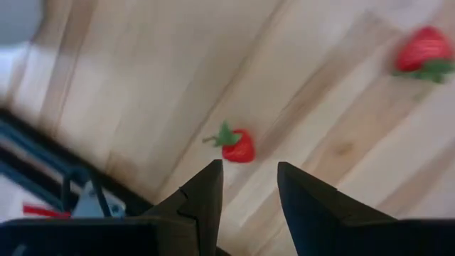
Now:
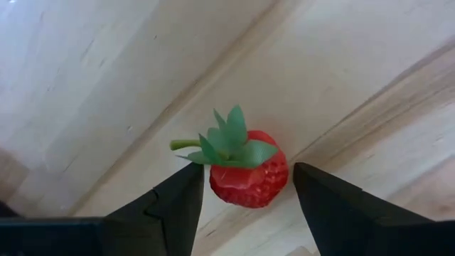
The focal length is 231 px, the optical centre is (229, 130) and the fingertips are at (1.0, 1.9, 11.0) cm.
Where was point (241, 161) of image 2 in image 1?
[230, 142]
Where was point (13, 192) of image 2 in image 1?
[133, 180]
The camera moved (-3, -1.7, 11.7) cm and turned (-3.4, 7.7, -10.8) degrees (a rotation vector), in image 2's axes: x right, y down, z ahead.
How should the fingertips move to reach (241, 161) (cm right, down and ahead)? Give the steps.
Match in image 1: (230, 142)
Lens distortion: small
With the camera's turn undone = (230, 142) rotated by (3.4, -7.7, 10.8) degrees = (198, 125)
Disparity in x = 198 - 241 = -43 px
Pixels from centre = 198 - 229 = -31 px
Depth = (focal length * move right - pixels from centre * move ahead) / disparity = (231 * (-3) - (-31) * 11.7) / (-43) = (-693 - (-362.7)) / (-43) = -330.3 / (-43) = 7.7 cm
Right of the camera = (x - centre x) * depth / focal length = (241 - 229) * 7.7 / 231 = 0.4 cm
Down from the camera = (y - centre y) * depth / focal length = (161 - 130) * 7.7 / 231 = 1.0 cm
Offset = (right, down, depth) - fingertips = (0.4, 1.0, 7.7) - (1.0, 1.9, 11.0) = (-0.6, -0.9, -3.3) cm
Between the fingers? no
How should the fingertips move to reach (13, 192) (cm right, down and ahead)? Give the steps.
Match in image 1: (133, 180)
Lens distortion: small
With the camera's turn undone = (133, 180) rotated by (3.4, -7.7, 10.8) degrees = (88, 146)
Disparity in x = 88 - 13 = 75 px
Pixels from centre = 88 - 229 = -141 px
Depth = (focal length * move right - pixels from centre * move ahead) / disparity = (231 * (-3) - (-141) * 11.7) / 75 = (-693 - (-1649.7)) / 75 = 956.7 / 75 = 12.8 cm
Right of the camera = (x - centre x) * depth / focal length = (13 - 229) * 12.8 / 231 = -12.0 cm
Down from the camera = (y - centre y) * depth / focal length = (192 - 130) * 12.8 / 231 = 3.4 cm
Offset = (right, down, depth) - fingertips = (-12.0, 3.4, 12.8) - (1.0, 1.9, 11.0) = (-13.0, 1.5, 1.8) cm
Between the fingers? no
